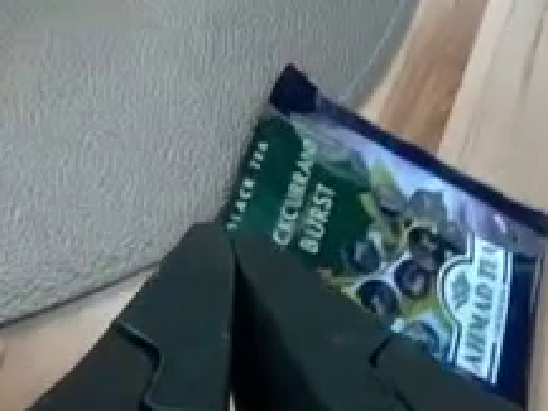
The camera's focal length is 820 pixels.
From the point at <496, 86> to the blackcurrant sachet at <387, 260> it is 2.7 in.
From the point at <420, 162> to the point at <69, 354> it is 3.7 in.
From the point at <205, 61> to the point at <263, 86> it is 0.6 in.
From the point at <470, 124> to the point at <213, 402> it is 6.4 in.
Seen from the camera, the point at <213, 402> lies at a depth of 2.5 in.
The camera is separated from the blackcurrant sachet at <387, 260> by 7.1 in.
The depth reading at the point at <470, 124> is 8.4 in.
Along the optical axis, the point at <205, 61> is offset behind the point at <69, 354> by 1.5 in.
